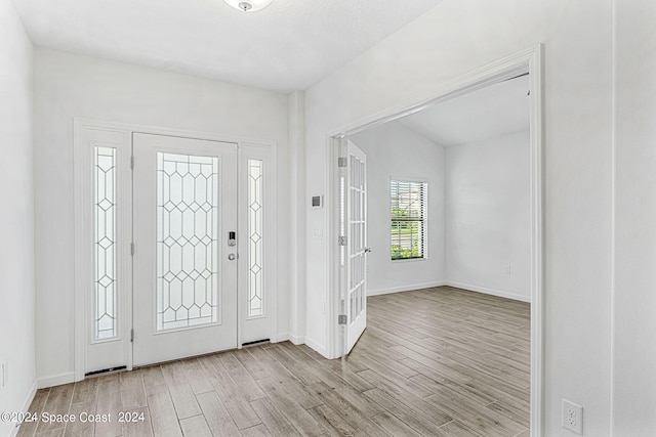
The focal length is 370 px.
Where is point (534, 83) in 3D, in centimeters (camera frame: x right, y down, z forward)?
(100, -66, 177)

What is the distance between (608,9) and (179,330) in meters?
3.68

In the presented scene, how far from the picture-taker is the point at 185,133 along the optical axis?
339cm

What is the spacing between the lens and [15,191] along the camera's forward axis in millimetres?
2293

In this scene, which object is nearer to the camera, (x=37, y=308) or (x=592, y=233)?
(x=592, y=233)

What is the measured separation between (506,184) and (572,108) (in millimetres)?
4746

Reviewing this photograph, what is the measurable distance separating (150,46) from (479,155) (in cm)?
539

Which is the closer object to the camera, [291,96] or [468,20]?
[468,20]

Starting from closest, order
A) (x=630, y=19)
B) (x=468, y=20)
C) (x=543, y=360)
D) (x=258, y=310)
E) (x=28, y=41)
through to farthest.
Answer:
(x=630, y=19) < (x=543, y=360) < (x=468, y=20) < (x=28, y=41) < (x=258, y=310)

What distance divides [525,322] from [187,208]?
4.15 metres

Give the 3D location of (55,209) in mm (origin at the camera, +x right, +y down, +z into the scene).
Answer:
(-2125, -72, 2854)

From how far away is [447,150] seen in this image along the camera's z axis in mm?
7031

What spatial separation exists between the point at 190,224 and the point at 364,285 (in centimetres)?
201

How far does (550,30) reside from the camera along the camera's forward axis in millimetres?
1723

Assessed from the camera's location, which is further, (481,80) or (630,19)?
(481,80)

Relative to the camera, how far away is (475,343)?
12.5 ft

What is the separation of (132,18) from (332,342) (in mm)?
2996

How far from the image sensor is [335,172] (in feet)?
11.3

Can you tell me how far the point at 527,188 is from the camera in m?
5.74

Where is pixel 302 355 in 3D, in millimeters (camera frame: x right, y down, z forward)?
(-239, 1309, 3482)

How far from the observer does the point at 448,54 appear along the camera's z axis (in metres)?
2.24

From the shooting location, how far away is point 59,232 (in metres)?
2.87

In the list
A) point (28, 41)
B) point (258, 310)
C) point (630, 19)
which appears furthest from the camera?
point (258, 310)
